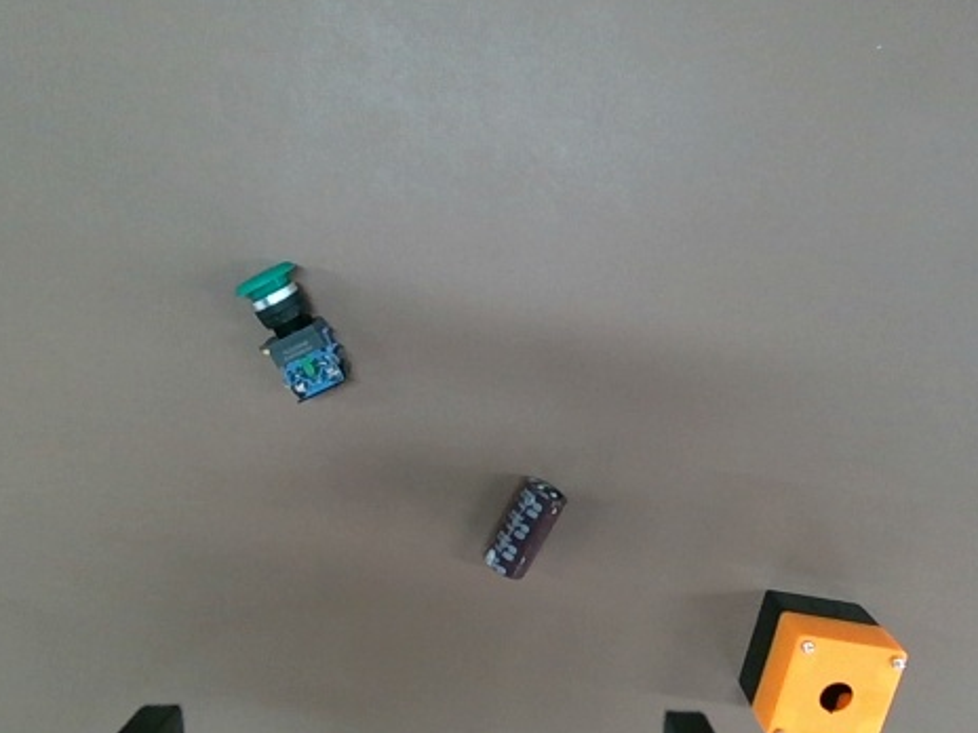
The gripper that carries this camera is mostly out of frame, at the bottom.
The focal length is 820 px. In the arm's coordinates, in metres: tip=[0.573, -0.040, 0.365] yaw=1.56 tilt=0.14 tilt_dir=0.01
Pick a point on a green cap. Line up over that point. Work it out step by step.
Green cap: at (266, 283)
Where the gripper would land: (460, 385)
Offset right in the image: about -0.112 m
Offset up in the image: about 0.067 m
Image right, in the arm's axes = (cos(yaw), sin(yaw)) = (cos(1.56), sin(1.56)) = (0.011, 1.000)
Image up, in the arm's axes = (-sin(yaw), cos(yaw)) = (-1.000, 0.011)
Move = offset right * image right + offset up * image up = -0.112 * (0.011, 1.000) + 0.067 * (-1.000, 0.011) = (-0.068, -0.111) m
Target = tip + move = (0.573, -0.040) + (-0.068, -0.111) = (0.505, -0.151) m
Length of the move = sqrt((-0.068)^2 + (-0.111)^2) = 0.130 m
Lined up to begin with (within 0.02 m)? 0.130 >= 0.02, so no
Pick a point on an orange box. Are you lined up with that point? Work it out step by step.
Orange box: at (825, 668)
Where the gripper would land: (460, 385)
Offset right in the image: about 0.225 m
Offset up in the image: about -0.171 m
Image right, in the arm's axes = (cos(yaw), sin(yaw)) = (cos(1.56), sin(1.56)) = (0.011, 1.000)
Image up, in the arm's axes = (-sin(yaw), cos(yaw)) = (-1.000, 0.011)
Move = offset right * image right + offset up * image up = 0.225 * (0.011, 1.000) + (-0.171) * (-1.000, 0.011) = (0.173, 0.223) m
Target = tip + move = (0.573, -0.040) + (0.173, 0.223) = (0.746, 0.183) m
Length of the move = sqrt(0.173^2 + 0.223^2) = 0.282 m
Lined up (within 0.02 m)? 0.282 >= 0.02, so no
